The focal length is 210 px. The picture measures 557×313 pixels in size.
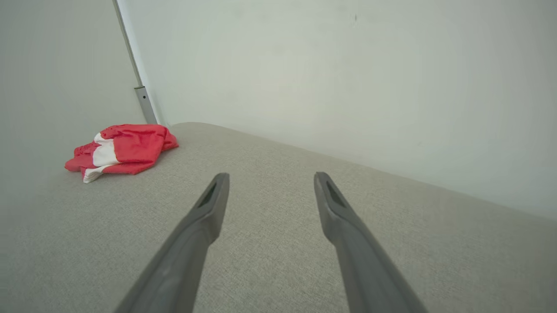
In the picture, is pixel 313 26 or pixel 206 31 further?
pixel 206 31

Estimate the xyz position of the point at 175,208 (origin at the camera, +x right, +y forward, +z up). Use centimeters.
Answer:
(-13.5, 28.3, -7.1)

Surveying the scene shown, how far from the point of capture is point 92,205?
0.995 ft

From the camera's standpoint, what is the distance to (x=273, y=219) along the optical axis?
259 mm

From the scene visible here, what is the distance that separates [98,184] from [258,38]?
1.596ft

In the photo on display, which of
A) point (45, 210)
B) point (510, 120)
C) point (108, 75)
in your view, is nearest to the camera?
point (45, 210)

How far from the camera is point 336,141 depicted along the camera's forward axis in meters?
0.57

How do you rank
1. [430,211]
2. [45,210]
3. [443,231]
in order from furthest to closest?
[45,210] > [430,211] > [443,231]

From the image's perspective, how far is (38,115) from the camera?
68.1cm

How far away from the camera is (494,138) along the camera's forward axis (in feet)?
1.25

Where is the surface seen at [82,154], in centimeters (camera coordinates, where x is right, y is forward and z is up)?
(-40.3, 42.8, 0.3)

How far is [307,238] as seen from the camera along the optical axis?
0.23 m

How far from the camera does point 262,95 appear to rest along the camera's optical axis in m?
0.64

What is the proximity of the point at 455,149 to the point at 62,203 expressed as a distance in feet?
2.34

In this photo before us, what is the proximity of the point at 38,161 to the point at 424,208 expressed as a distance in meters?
1.13

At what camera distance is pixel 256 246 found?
22.9 cm

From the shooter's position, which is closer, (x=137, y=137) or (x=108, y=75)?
(x=137, y=137)

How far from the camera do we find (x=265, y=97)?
63.3 centimetres

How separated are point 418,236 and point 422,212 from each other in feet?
0.16

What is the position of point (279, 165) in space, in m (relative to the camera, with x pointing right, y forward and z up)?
(0.005, 0.366, -0.017)

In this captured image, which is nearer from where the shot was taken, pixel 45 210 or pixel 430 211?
pixel 430 211

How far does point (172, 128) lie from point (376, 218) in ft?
1.73

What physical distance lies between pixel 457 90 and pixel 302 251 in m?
0.41
